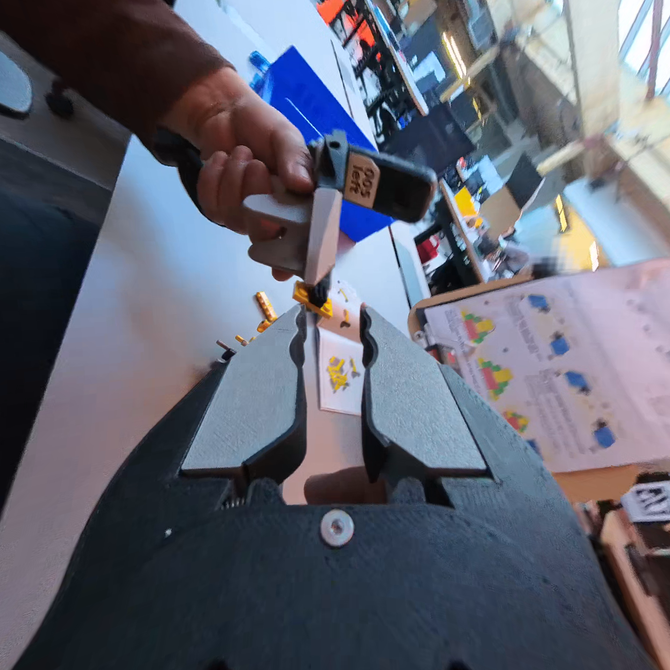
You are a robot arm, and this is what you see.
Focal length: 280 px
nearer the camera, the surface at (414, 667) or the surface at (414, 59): the surface at (414, 667)
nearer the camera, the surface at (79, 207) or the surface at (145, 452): the surface at (145, 452)
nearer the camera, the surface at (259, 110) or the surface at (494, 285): the surface at (259, 110)
